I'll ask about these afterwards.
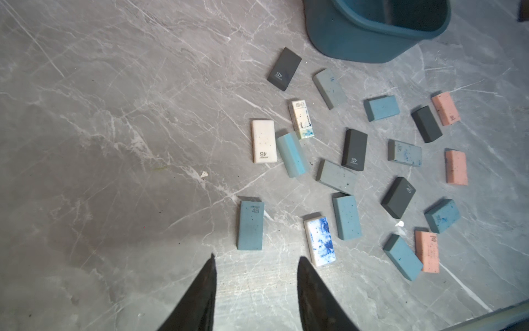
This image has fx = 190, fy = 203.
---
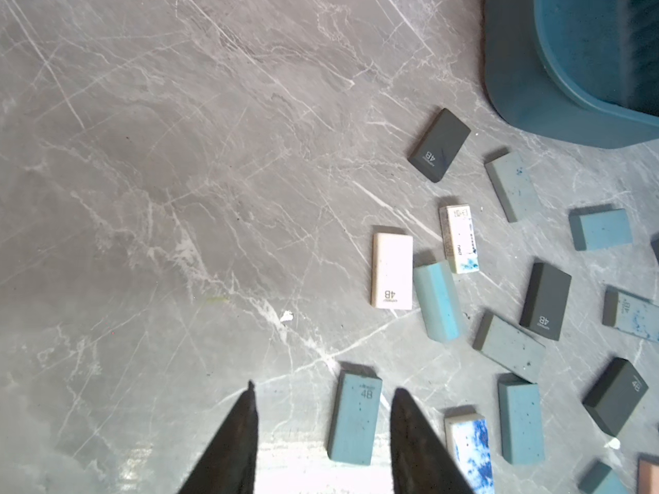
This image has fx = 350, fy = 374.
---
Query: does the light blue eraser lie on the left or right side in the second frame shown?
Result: Right.
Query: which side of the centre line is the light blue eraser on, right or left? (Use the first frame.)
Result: Right.
